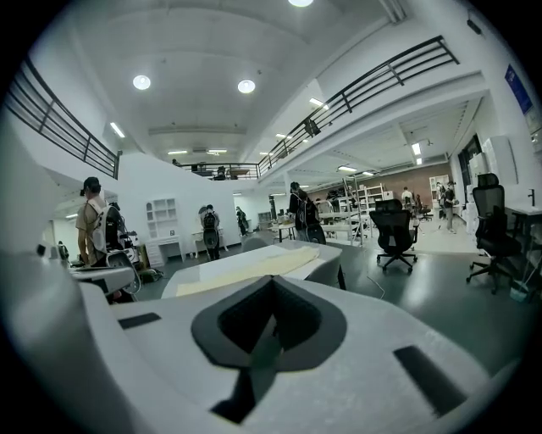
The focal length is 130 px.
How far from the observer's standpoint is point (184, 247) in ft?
11.53

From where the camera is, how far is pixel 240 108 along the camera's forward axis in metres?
4.80

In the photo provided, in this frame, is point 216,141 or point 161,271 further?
point 216,141

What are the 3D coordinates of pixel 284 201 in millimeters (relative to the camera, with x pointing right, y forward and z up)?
(852, 8714, 713)

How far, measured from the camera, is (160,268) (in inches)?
102.87

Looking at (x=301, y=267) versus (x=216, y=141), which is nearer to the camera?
(x=301, y=267)

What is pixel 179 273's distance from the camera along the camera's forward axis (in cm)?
79.1

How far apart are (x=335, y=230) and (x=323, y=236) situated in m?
1.40

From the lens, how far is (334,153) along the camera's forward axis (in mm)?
3451

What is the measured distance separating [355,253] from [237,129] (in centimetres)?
770.8

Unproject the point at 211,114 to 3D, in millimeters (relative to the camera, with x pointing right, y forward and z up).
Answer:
(-2877, 4805, 4587)

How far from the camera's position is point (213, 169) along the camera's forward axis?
243.62 inches

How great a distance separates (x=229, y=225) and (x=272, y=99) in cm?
535.8

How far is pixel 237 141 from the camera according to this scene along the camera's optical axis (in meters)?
7.47

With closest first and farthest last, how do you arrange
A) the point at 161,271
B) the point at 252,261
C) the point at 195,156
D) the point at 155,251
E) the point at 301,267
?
the point at 301,267, the point at 252,261, the point at 161,271, the point at 155,251, the point at 195,156

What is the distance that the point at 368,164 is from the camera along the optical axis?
4527 mm

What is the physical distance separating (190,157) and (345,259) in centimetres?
994.7

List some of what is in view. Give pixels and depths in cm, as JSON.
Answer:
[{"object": "pants", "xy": [246, 269], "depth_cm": 74.3}]
